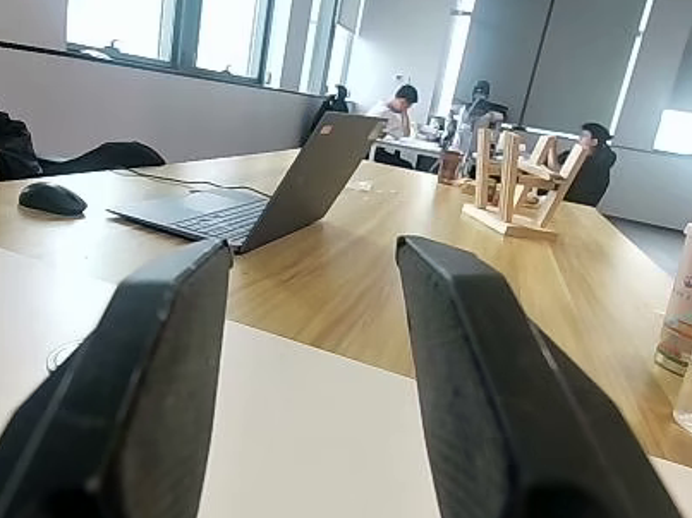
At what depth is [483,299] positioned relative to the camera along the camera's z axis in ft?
0.235

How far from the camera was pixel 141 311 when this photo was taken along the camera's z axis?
66mm

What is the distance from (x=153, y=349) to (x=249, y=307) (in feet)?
1.426

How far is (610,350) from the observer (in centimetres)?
59.9

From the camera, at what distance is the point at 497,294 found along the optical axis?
0.239 ft

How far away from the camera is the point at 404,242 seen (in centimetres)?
9.6

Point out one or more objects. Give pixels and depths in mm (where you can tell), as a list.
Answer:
- mouse (52, 201): 666 mm
- wooden desk (395, 289)
- open laptop (256, 201)

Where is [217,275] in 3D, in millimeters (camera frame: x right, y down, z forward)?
(-22, 3, 88)

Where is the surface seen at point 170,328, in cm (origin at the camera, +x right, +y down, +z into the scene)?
(-2.3, 0.9, 6.6)

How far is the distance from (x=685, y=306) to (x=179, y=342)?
59.2 centimetres

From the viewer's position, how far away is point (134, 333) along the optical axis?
0.208 ft

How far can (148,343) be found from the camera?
6.2cm

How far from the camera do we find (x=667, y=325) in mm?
565
